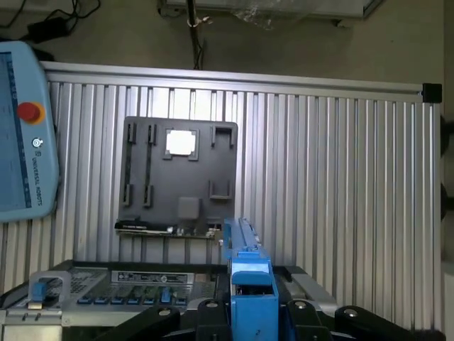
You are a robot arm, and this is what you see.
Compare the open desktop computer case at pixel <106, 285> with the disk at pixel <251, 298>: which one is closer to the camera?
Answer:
the disk
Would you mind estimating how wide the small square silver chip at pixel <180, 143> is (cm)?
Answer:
5.0 centimeters
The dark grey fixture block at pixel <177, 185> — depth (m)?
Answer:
0.500 meters
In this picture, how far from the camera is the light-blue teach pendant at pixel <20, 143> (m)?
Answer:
0.458 meters
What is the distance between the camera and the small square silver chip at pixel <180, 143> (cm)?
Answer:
49.4 centimeters
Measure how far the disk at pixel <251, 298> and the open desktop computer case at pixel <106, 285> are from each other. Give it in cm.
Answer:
40.5 centimeters
